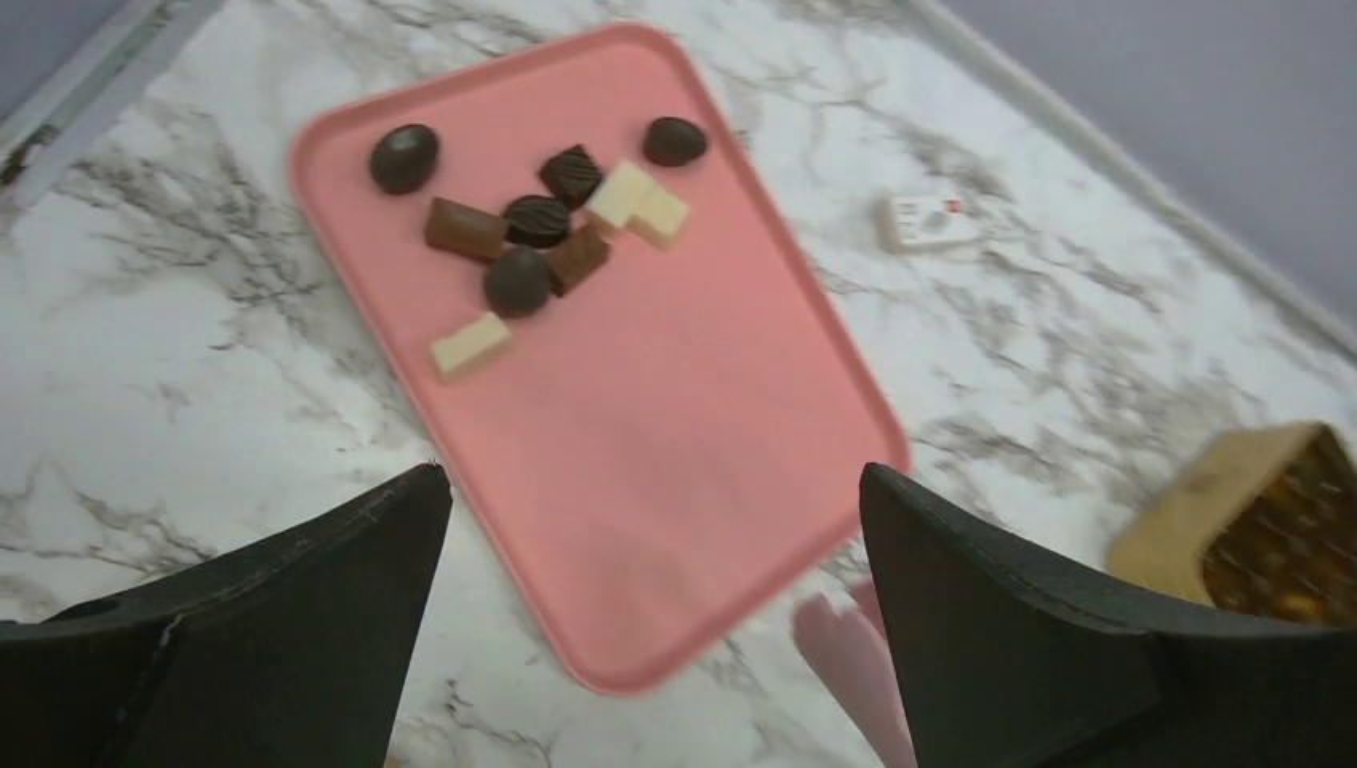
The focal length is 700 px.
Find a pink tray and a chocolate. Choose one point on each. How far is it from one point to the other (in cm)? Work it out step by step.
Pink tray: pixel (671, 428), depth ≈ 35.6 cm
Chocolate: pixel (535, 215), depth ≈ 33.8 cm
Offset across the image ≈ 12.4 cm
Depth offset = 35.6 - 33.8 = 1.8 cm
Total distance = √(offset across the image² + depth offset²) = √(12.4² + 1.8²) = 12.5 cm
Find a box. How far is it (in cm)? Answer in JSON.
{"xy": [1240, 543], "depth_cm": 42.2}
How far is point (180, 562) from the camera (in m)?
0.277
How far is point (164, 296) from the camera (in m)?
0.293
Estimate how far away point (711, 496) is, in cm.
35.6
